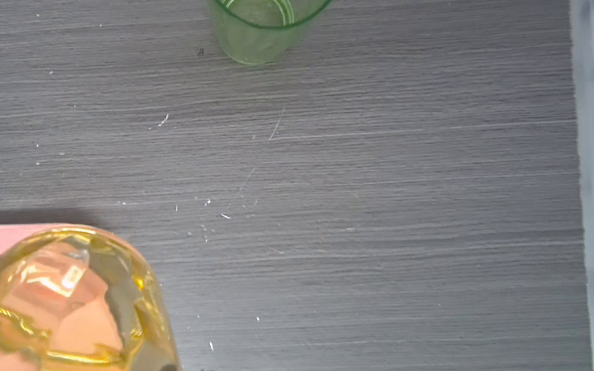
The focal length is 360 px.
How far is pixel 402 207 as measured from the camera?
1.056 ft

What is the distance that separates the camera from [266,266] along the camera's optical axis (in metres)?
0.29

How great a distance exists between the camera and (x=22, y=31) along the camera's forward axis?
25.1cm

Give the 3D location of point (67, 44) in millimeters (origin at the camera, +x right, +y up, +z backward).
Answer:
(-188, 110, -260)

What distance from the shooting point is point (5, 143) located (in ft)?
0.81

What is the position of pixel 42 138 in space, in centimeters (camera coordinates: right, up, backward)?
(-20.6, 3.6, -25.3)

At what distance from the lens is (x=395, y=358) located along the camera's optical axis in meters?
0.32

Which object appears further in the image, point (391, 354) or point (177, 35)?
point (391, 354)

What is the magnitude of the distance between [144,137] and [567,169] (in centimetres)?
33.7

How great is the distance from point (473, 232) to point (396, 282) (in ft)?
0.23

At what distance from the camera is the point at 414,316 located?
32.1cm

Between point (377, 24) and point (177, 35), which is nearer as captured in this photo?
point (177, 35)

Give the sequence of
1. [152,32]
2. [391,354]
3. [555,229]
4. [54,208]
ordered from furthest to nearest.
[555,229], [391,354], [152,32], [54,208]

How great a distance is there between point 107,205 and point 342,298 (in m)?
0.20

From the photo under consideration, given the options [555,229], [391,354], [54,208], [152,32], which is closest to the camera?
[54,208]

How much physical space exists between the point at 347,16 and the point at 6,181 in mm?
308

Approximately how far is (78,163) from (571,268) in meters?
0.40

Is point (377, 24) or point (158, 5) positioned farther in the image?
point (377, 24)

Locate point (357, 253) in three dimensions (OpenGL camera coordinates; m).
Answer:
(0.043, -0.051, -0.312)

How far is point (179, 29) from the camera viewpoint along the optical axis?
0.28 meters

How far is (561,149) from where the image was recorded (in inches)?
13.92

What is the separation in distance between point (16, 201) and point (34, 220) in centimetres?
2.1

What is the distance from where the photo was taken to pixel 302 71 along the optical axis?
306 millimetres
